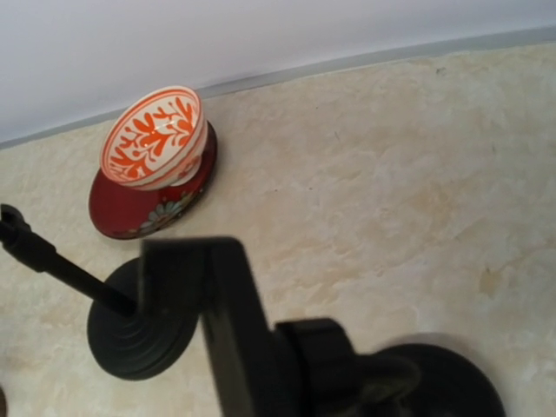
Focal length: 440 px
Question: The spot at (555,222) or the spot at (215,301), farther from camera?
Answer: spot at (555,222)

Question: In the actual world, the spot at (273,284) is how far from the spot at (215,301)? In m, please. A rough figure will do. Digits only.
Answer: 0.26

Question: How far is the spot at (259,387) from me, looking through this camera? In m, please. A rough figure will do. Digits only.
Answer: 0.07

